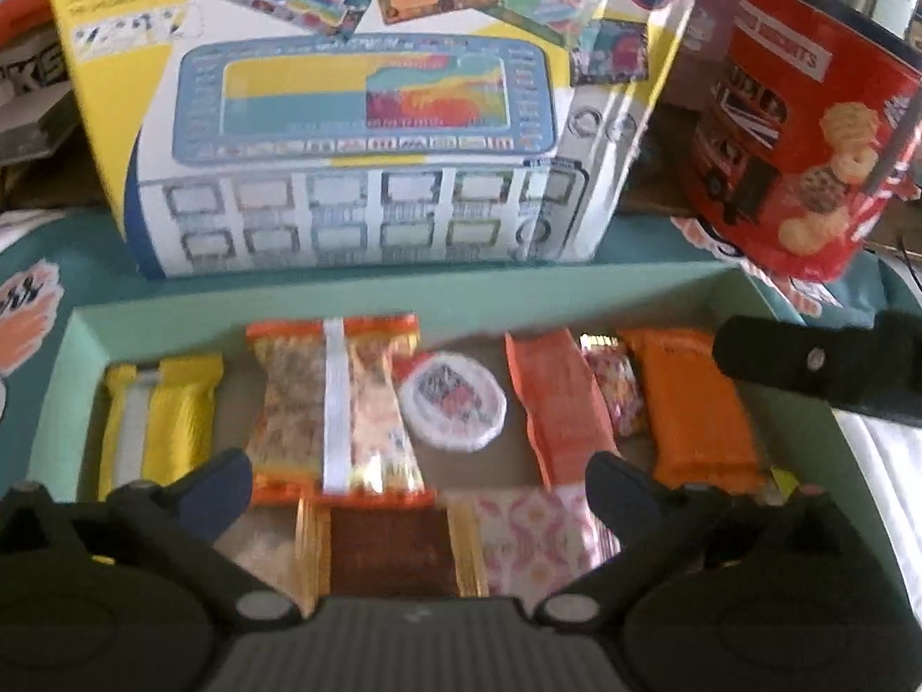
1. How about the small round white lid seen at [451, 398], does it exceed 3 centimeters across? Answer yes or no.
Yes.
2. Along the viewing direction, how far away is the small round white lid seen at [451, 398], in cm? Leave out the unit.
23.2
